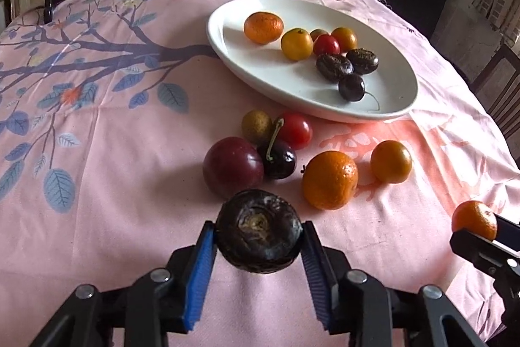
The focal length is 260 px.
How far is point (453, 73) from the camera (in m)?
0.365
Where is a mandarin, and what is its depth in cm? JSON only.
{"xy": [474, 219], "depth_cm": 12.1}
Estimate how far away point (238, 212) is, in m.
0.117
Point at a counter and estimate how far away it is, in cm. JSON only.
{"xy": [46, 252], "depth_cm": 12.3}
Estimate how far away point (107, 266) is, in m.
0.131
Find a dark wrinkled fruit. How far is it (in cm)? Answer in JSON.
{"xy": [260, 237], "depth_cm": 11.2}
